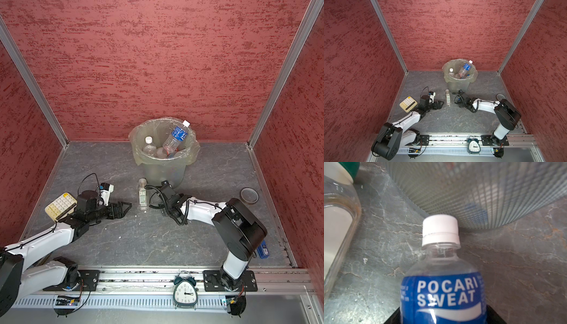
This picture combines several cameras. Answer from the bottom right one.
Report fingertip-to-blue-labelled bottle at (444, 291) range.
4.4 centimetres
